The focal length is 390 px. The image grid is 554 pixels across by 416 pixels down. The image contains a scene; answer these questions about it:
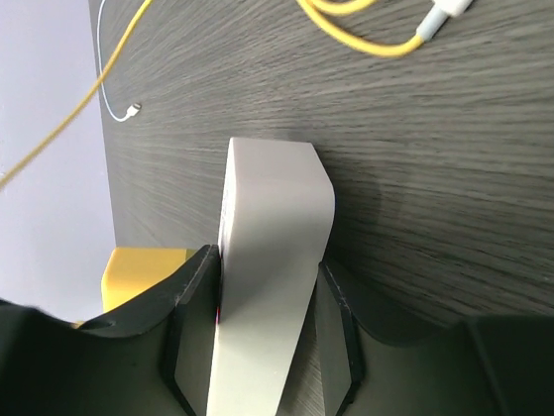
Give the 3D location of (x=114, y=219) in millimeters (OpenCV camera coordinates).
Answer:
(-303, 21, 720)

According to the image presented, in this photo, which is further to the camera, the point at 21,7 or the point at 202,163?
the point at 21,7

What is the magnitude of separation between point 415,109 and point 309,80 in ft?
0.172

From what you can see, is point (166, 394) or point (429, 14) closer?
point (166, 394)

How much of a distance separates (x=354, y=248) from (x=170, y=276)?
65 mm

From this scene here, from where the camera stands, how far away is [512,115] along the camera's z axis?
0.086 metres

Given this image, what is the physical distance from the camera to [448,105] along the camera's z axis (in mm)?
99

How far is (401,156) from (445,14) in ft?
0.126

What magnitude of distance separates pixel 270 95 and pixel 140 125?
28.7 cm

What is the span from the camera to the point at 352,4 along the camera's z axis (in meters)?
0.122

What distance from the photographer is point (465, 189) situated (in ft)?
0.322

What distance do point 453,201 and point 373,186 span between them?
0.029 metres

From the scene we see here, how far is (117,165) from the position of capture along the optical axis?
600mm

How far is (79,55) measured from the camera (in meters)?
0.706

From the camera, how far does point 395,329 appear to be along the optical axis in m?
0.071

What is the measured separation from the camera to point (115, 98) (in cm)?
53.8

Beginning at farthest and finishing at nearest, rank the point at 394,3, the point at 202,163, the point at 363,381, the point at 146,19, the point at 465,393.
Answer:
the point at 146,19 > the point at 202,163 > the point at 394,3 > the point at 363,381 > the point at 465,393

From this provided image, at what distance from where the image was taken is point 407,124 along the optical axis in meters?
0.111

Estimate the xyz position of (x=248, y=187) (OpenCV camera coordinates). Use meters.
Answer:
(-0.008, -0.006, 0.114)

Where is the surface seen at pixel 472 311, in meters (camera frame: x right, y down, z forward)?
(0.051, 0.027, 0.101)

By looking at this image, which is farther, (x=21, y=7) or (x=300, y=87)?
(x=21, y=7)

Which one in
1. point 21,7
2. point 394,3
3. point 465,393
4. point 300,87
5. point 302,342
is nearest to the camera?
point 465,393
